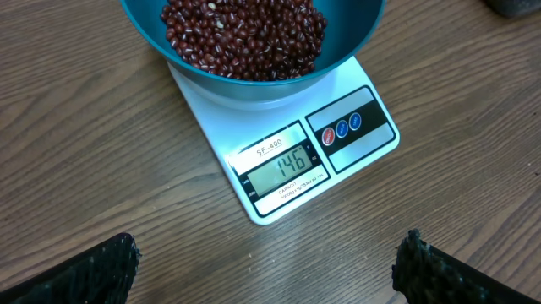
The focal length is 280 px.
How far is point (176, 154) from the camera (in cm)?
23.5
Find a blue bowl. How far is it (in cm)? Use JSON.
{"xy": [353, 15], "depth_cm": 20.3}
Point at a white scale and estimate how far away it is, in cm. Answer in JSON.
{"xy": [293, 143], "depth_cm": 22.7}
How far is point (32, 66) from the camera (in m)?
0.239
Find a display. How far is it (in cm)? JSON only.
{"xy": [292, 163], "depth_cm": 22.5}
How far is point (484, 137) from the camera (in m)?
0.272
